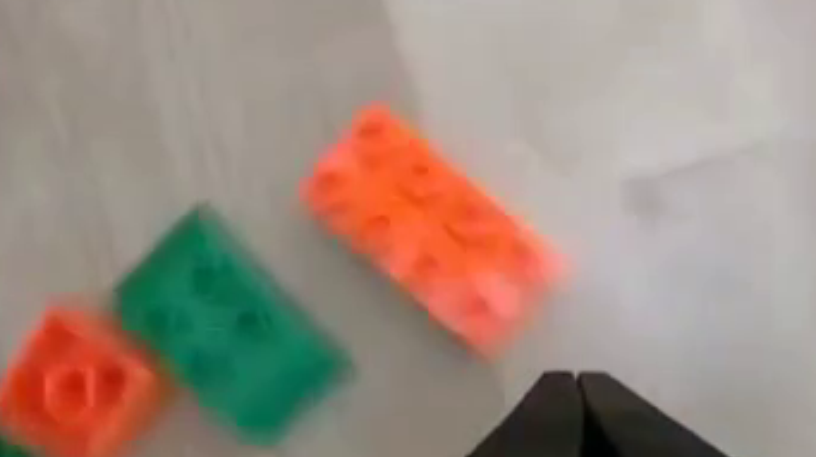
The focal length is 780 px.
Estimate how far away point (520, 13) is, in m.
0.220
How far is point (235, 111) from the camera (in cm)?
22.2
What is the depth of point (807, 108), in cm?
21.3
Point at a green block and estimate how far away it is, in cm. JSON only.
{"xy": [204, 307], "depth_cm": 19.6}
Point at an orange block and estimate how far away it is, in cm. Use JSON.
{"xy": [386, 192], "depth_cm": 19.7}
